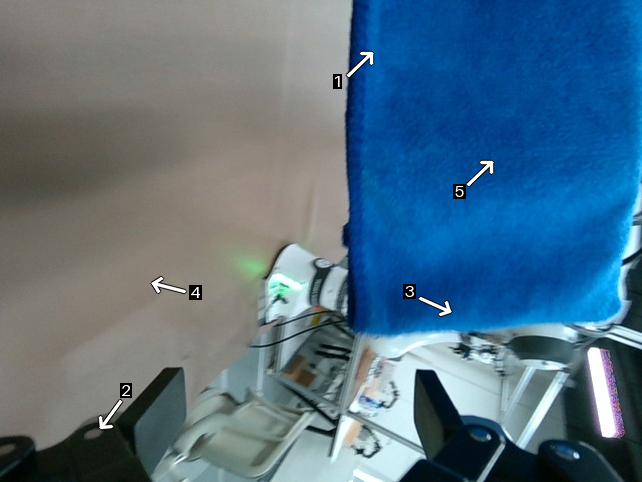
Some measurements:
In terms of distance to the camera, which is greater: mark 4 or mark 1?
Mark 4 is farther.
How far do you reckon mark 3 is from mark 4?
roughly 57.9 cm
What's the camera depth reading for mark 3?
15.1 cm, roughly.
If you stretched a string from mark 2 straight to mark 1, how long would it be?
approx 14.8 cm
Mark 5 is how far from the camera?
Estimated at 14.4 cm.
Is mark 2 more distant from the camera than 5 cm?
yes
